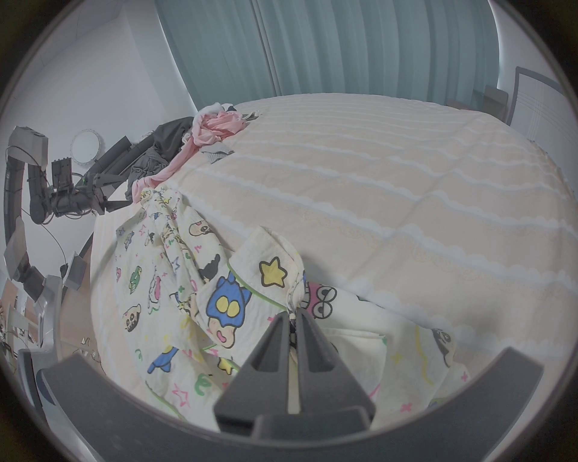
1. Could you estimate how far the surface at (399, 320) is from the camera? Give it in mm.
~98 mm
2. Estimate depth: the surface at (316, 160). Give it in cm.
~26.3 cm
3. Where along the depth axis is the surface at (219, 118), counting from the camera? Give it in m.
~0.453 m
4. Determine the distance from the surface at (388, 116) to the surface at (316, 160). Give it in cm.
~37.4 cm
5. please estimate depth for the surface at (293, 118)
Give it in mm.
~479 mm
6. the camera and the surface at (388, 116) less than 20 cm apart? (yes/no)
no
